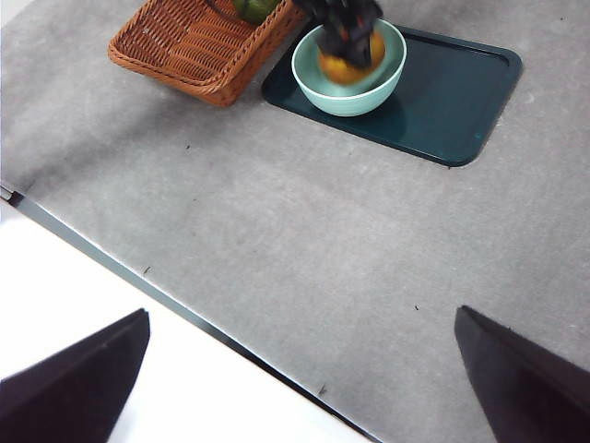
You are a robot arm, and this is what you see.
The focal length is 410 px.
- Which is nearest the camera out of the spot at (296, 389) and the spot at (346, 136)? Answer in JSON.
- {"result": "spot at (296, 389)"}
- Measure how far the spot at (266, 323) and the spot at (481, 308) are from each other. Answer in inches. Answer in JSON.
- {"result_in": 7.5}
- Out of the spot at (274, 61) and the spot at (339, 281), which one is the farther away? Answer in JSON.
- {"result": "spot at (274, 61)"}
- At what distance from the camera does the spot at (542, 170) appear (inches)? Answer in JSON.
- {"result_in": 15.8}
- Camera-to-spot at (481, 308) range (inches)? Answer in JSON.
- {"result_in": 14.0}
- From the camera, how far is the spot at (266, 323) (inches)? Answer in JSON.
- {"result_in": 15.3}
